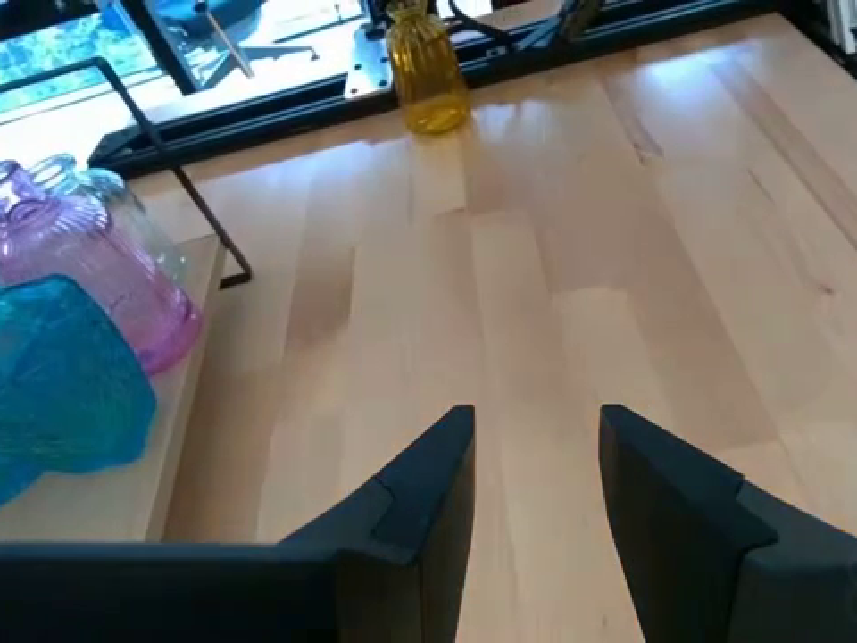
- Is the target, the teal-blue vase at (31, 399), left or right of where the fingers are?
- Left, judging by the image.
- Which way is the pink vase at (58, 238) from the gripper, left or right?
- It's left for the pink vase at (58, 238).
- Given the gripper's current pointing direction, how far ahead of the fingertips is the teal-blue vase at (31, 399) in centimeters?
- Approx. 13.0 cm.
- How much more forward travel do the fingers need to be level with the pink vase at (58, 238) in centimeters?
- 19.1 cm along the approach axis.
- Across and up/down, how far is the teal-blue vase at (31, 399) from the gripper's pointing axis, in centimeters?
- Move the gripper 21.0 cm left and 6.1 cm down.
